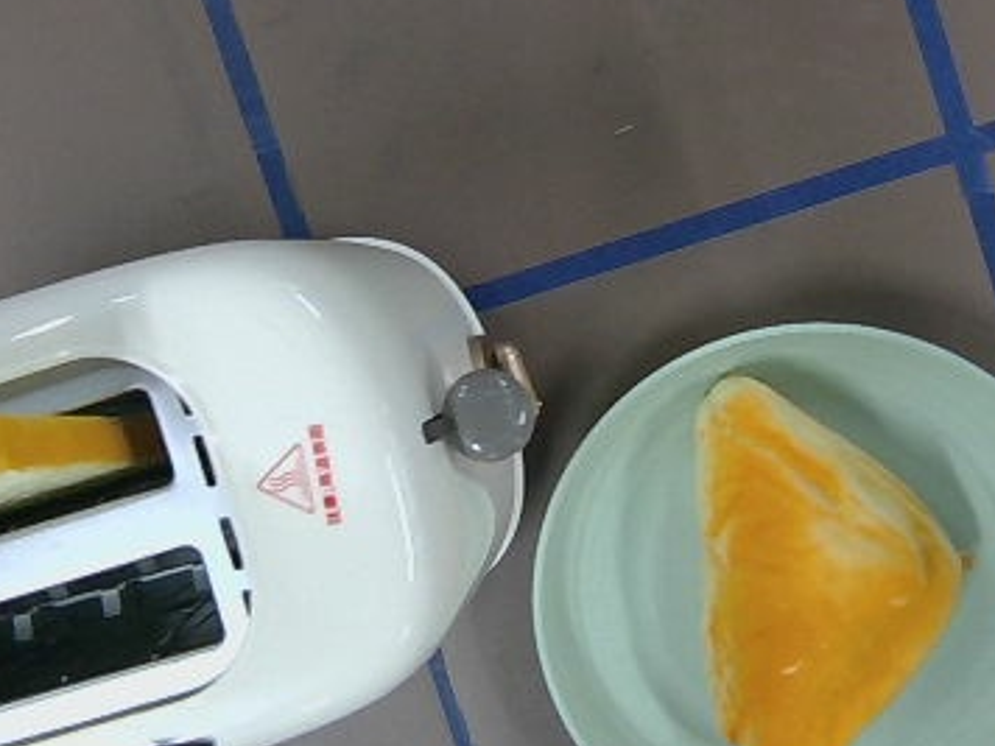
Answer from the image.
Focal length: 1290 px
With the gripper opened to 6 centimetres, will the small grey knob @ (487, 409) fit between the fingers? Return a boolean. True
